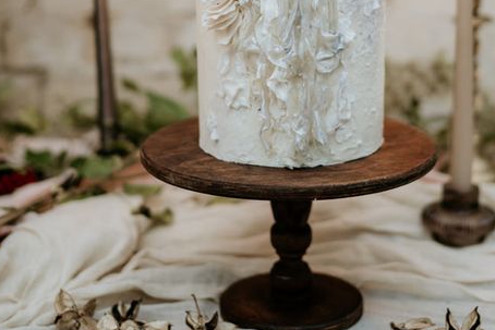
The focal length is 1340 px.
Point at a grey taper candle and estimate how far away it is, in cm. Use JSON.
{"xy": [101, 19], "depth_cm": 134.4}
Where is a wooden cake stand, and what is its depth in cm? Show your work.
Position in the image: (291, 230)
Edges: (145, 167), (359, 291)
Size in the image = √((359 − 145)² + (291 − 167)²) = 247 px
True size ≈ 19.2 cm
Depth = focal length × true size ÷ size in the image = 1340 × 19.2 ÷ 247 = 104.2 cm
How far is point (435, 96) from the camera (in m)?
1.53
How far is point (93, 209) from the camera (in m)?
1.19
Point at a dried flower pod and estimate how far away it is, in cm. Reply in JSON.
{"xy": [129, 328], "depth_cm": 101.7}
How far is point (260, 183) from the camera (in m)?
0.96
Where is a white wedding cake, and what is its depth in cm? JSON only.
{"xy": [290, 39], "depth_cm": 97.6}
